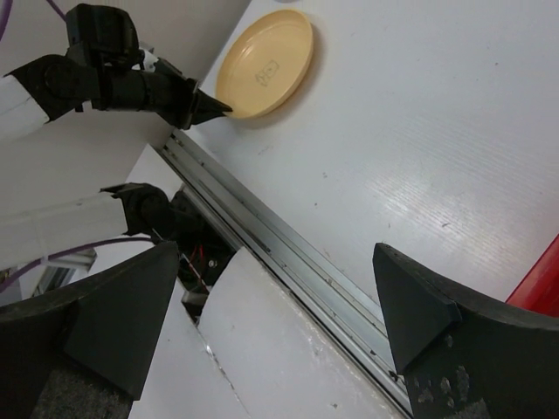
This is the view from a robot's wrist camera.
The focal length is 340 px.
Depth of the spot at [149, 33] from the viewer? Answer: 63.3 cm or so.
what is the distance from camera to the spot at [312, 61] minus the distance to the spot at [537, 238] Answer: The spot at [312, 61] sits 22.5 cm further back.
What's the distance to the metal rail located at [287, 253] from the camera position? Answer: I'd say 45.5 cm.
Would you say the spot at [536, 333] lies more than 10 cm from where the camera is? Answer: No.
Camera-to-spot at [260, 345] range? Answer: 43.4 cm from the camera.
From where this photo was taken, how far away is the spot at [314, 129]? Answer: Around 48.0 cm.
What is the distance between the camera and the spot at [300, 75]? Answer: 50.7 cm or so.
